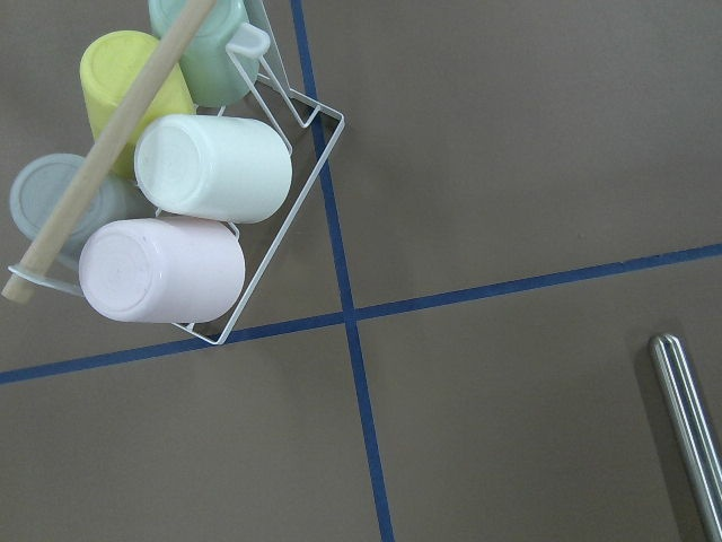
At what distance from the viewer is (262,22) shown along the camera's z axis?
364mm

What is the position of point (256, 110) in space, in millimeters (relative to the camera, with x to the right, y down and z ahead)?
(-96, -149, 478)

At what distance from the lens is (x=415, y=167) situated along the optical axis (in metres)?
0.46

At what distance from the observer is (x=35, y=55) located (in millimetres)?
497

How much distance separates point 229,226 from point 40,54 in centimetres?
25.8

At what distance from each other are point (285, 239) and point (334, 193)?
5.9cm

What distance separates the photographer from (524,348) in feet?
1.42

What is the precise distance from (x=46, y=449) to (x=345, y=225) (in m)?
0.31

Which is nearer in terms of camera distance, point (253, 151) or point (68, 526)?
point (253, 151)

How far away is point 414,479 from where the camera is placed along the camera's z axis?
419 mm

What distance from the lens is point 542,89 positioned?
0.47 m

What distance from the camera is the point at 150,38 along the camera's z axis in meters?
0.33

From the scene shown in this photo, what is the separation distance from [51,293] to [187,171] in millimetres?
242

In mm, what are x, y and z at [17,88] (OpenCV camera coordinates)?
(-324, -175, 492)

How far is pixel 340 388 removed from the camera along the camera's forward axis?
0.43 metres

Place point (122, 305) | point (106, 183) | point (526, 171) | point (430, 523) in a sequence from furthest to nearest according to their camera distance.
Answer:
point (526, 171), point (430, 523), point (106, 183), point (122, 305)

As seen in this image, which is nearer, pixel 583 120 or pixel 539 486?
pixel 539 486

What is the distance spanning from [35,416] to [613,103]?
567 mm

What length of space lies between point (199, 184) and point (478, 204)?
0.814ft

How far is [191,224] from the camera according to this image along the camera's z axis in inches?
12.90

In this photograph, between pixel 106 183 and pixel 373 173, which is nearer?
pixel 106 183

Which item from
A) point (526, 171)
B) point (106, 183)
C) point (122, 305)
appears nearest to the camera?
point (122, 305)

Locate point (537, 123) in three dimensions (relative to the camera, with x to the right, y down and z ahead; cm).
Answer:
(15.6, -13.3, 46.5)
